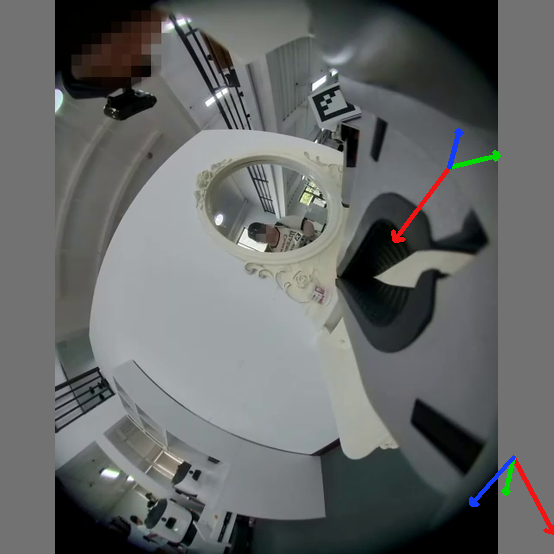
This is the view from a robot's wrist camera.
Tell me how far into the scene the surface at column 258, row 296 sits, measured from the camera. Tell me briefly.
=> Estimated at 55.6 cm.
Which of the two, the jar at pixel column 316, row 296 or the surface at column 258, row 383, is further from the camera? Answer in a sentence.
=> The more distant is the surface at column 258, row 383.
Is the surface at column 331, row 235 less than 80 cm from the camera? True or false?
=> true
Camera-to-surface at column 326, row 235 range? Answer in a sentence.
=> The surface at column 326, row 235 sits about 48.1 cm away.
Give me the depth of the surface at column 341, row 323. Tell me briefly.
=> 29.8 cm.
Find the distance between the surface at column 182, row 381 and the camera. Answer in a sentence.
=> It's 63.3 cm away.
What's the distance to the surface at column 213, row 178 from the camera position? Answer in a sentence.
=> Its depth is about 52.7 cm.
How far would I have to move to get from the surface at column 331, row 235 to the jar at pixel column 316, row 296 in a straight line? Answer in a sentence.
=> They're about 25.8 cm apart.
